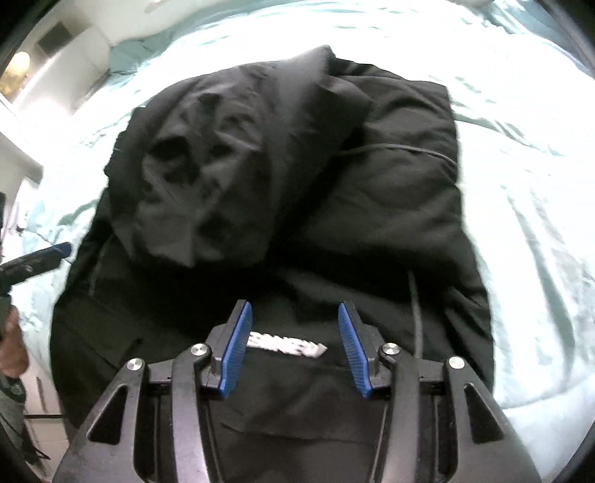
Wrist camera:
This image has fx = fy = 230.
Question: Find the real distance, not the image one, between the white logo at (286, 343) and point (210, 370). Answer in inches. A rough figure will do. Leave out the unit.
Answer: 4

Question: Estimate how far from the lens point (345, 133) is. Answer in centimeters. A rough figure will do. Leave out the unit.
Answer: 16

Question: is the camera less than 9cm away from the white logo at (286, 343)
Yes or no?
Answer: No

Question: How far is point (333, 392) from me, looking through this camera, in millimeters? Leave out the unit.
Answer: 137

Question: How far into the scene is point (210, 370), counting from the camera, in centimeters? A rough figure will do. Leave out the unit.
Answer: 7

